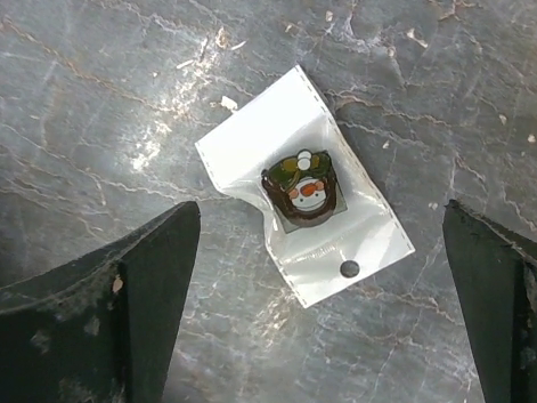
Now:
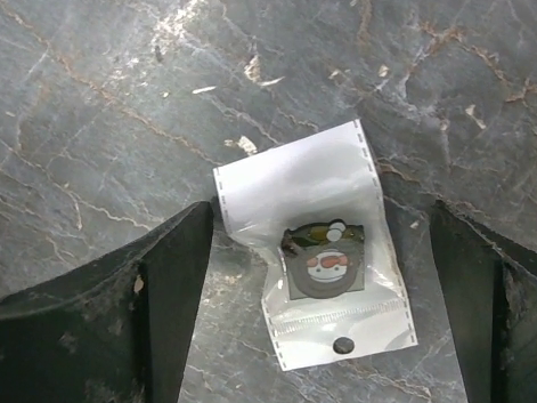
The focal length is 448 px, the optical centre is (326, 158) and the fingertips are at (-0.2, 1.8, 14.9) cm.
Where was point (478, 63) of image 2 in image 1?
out of view
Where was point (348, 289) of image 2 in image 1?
[333, 211]
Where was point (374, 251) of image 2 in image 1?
[348, 171]
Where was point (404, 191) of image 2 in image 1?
[369, 116]
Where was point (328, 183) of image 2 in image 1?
[288, 122]
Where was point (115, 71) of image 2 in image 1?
[112, 63]
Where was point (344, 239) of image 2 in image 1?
[314, 165]
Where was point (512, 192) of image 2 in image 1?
[466, 98]
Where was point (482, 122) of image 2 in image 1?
[424, 42]
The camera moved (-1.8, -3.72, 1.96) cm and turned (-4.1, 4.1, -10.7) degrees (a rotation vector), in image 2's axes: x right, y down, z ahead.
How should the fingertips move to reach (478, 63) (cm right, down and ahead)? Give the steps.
In image 1: out of view, so can't triangulate
Depth ≈ 14.3 cm
Right of the camera = (x - centre x) * depth / focal length = (478 - 326) * 14.3 / 448 = 4.9 cm
Down from the camera = (y - centre y) * depth / focal length = (63 - 158) * 14.3 / 448 = -3.0 cm
Offset = (right, down, depth) - fingertips = (4.9, -3.0, 14.3) - (-0.2, 1.8, 14.9) = (5.1, -4.8, -0.6) cm
If I closed now, would that point be between the fingertips? no
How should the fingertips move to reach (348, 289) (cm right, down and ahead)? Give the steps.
In image 1: (333, 211)
Lens distortion: small
Corrected for the turn = (333, 211) rotated by (4.1, -4.1, 10.7) degrees = (294, 176)
Shift in y = 176 - 289 = -113 px
Pixels from centre = 176 - 158 = 18 px
Depth = (focal length * move down - pixels from centre * move ahead) / shift = (448 * (-3.72) - 18 * 1.96) / (-113) = (-1666.56 - 35.28) / (-113) = -1701.84 / (-113) = 15.1 cm
Right of the camera = (x - centre x) * depth / focal length = (348 - 326) * 15.1 / 448 = 0.7 cm
Down from the camera = (y - centre y) * depth / focal length = (289 - 158) * 15.1 / 448 = 4.4 cm
Offset = (right, down, depth) - fingertips = (0.7, 4.4, 15.1) - (-0.2, 1.8, 14.9) = (0.9, 2.6, 0.2) cm
If I closed now, would that point be between the fingertips? maybe
